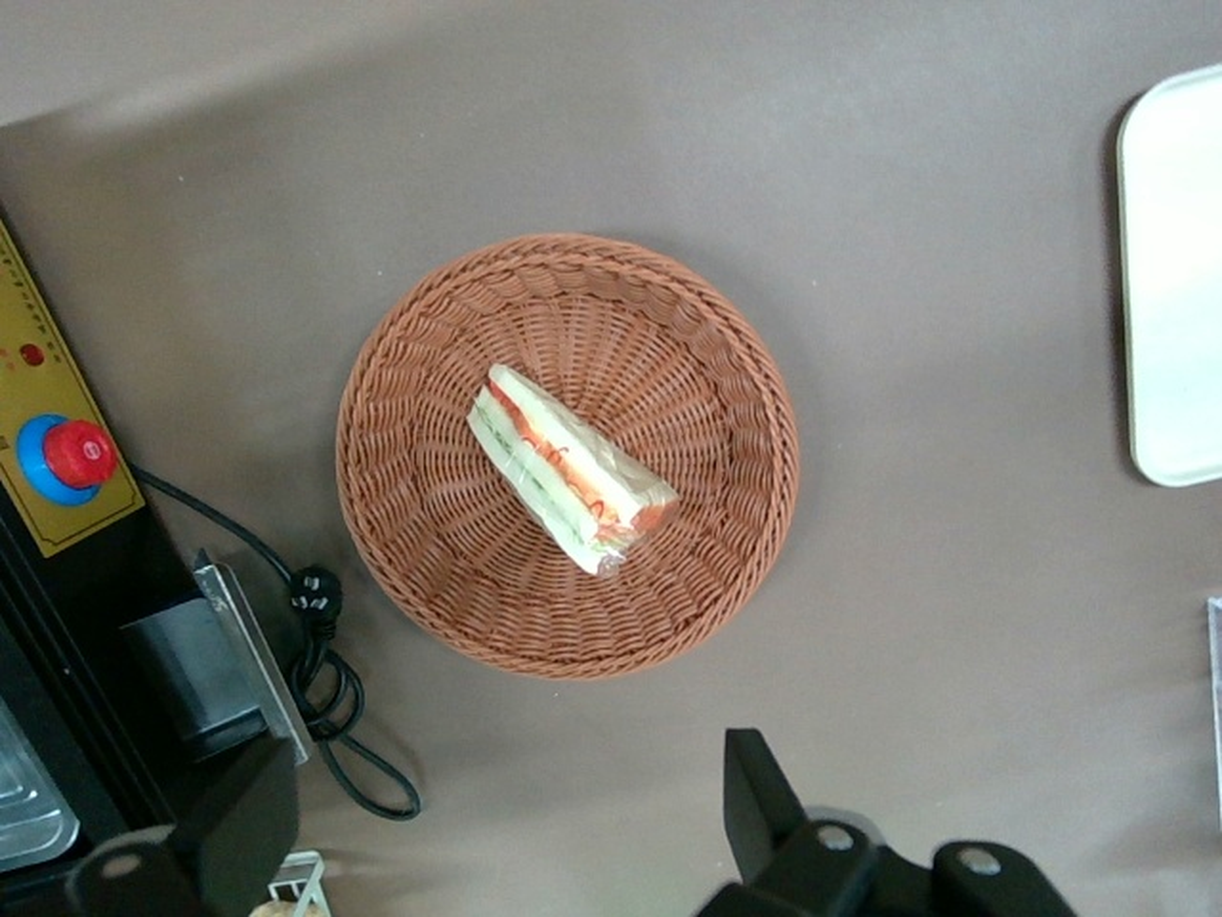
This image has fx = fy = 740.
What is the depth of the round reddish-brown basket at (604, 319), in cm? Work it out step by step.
Actual size ≈ 28.9 cm
Edge pixels: (338, 456), (797, 456)
Size in the image = 797 − 338 = 459 px
Depth = focal length × actual size ÷ size in the image = 740 × 28.9 ÷ 459 = 46.6 cm
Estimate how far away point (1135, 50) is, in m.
0.453
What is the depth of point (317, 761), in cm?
58.7
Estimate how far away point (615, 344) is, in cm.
48.9
